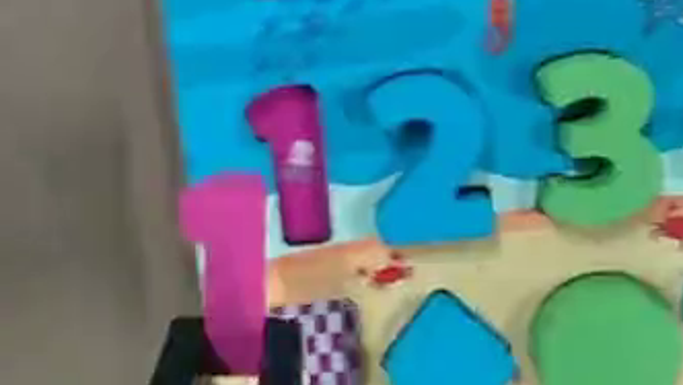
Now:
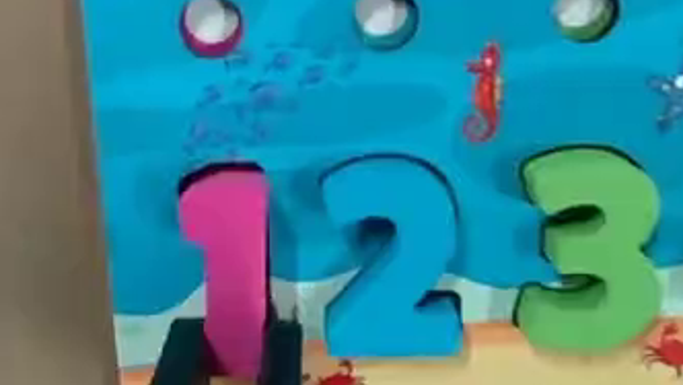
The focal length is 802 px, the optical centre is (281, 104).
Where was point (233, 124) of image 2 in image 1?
[288, 52]
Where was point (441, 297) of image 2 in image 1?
[473, 191]
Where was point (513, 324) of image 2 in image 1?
[537, 210]
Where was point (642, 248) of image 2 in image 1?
[642, 130]
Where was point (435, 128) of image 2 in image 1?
[458, 44]
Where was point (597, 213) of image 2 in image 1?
[601, 104]
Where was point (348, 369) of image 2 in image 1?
[398, 261]
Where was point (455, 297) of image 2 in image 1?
[486, 190]
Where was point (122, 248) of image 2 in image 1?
[199, 167]
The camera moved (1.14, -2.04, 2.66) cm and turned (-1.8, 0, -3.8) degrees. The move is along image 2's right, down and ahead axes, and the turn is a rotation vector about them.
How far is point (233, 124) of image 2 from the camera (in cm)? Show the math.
In image 1: (288, 52)
Lens distortion: small
Corrected for the turn = (288, 52) rotated by (1.8, 0, 3.8) degrees = (292, 27)
Parallax in y = 27 - 124 = -97 px
Pixels from centre = 27 - 104 = -77 px
Depth = (focal length * move down - pixels from centre * move ahead) / parallax = (802 * (-2.04) - (-77) * 2.66) / (-97) = (-1636.08 - (-204.82)) / (-97) = -1431.26 / (-97) = 14.8 cm
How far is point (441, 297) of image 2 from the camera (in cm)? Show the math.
In image 1: (473, 191)
Lens distortion: small
Corrected for the turn = (473, 191) rotated by (1.8, 0, 3.8) degrees = (467, 178)
Parallax in y = 178 - 297 = -119 px
Pixels from centre = 178 - 104 = 74 px
Depth = (focal length * move down - pixels from centre * move ahead) / parallax = (802 * (-2.04) - 74 * 2.66) / (-119) = (-1636.08 - 196.84) / (-119) = -1832.92 / (-119) = 15.4 cm
